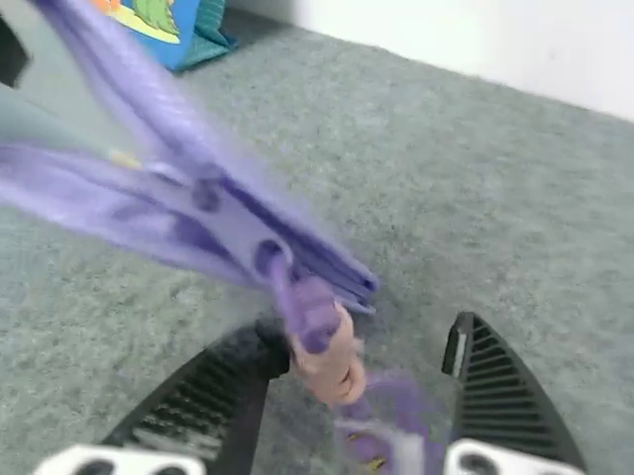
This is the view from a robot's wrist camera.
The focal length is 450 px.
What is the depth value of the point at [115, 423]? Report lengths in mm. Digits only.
215
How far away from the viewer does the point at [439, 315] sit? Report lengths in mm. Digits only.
248
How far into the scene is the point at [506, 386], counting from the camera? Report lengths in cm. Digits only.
9.3
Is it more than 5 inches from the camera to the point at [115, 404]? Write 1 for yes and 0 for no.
1
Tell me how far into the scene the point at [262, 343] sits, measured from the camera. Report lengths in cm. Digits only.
11.3
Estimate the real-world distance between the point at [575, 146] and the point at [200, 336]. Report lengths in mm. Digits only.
303
